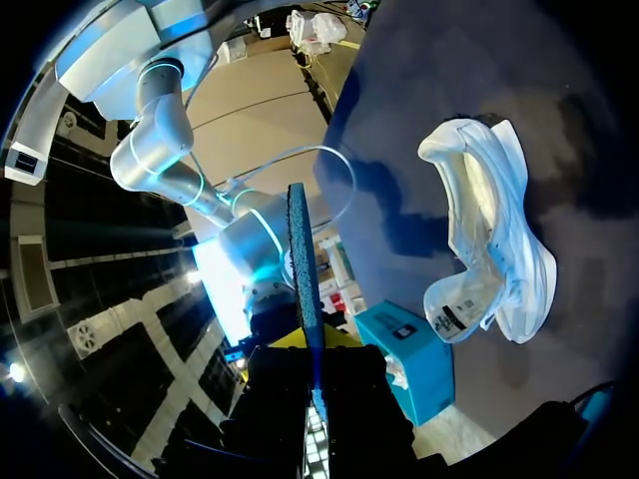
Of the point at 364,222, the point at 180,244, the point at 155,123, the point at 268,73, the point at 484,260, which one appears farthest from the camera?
the point at 180,244

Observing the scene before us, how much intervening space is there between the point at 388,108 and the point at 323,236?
190.5 centimetres

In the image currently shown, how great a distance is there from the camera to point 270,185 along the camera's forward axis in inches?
81.42

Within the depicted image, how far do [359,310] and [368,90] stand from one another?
1.925 m

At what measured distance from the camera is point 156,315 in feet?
12.776

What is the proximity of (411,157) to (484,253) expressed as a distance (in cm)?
22.9

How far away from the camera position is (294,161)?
2.106 m

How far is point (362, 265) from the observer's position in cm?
86.3

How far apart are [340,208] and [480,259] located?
0.691 m

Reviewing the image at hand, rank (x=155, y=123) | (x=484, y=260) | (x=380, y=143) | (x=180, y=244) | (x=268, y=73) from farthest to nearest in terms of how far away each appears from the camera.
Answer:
1. (x=180, y=244)
2. (x=268, y=73)
3. (x=380, y=143)
4. (x=155, y=123)
5. (x=484, y=260)

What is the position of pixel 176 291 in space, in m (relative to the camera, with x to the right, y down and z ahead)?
(-4.113, 1.382, 5.034)

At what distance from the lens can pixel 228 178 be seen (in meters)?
1.961

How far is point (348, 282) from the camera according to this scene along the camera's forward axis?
1.929 meters

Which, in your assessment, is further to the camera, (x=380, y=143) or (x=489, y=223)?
(x=380, y=143)

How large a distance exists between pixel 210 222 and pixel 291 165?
1.026m

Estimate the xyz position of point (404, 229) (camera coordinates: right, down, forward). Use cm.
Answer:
(20.3, -3.6, 46.3)

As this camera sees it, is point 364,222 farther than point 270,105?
No

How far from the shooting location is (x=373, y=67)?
0.943ft

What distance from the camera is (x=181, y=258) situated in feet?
18.799

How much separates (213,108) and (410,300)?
2.602 metres

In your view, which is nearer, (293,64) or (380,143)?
(380,143)

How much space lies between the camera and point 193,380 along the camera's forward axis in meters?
4.074

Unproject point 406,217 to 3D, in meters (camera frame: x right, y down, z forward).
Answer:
(0.196, -0.060, 0.434)
